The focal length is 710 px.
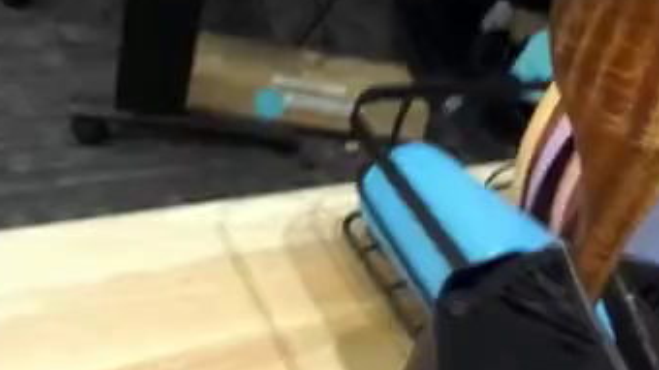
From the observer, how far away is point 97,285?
34.9cm

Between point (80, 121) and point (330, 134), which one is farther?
point (330, 134)

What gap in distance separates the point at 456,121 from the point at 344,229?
1.878 m

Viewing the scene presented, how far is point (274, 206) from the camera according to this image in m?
0.419

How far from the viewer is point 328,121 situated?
77.52 inches

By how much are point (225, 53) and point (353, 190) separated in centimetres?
155.6

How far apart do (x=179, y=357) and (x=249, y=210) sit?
10.5 centimetres

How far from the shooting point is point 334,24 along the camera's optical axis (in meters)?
2.518

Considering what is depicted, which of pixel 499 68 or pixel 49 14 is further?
pixel 499 68

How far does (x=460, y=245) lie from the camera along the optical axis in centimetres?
31.5

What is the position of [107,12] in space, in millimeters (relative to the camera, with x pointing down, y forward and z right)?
(-491, 2147, -623)

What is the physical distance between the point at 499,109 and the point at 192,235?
2.073 metres

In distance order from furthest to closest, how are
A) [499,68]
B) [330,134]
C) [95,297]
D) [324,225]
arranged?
1. [499,68]
2. [330,134]
3. [324,225]
4. [95,297]

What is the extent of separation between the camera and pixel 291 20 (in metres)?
2.470

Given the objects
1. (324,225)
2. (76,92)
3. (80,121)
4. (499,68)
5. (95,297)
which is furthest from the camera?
(499,68)

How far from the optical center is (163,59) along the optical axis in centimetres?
162.8

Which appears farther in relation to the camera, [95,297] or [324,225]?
[324,225]

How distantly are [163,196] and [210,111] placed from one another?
294 mm

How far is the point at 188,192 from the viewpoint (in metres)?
1.716

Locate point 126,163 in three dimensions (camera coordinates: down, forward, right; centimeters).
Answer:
(-4.8, 173.2, -46.3)

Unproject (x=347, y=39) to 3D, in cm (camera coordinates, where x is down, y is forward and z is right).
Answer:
(-50.1, 246.5, 6.8)

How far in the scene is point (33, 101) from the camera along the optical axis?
1.801m

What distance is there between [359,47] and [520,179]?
2.150 meters
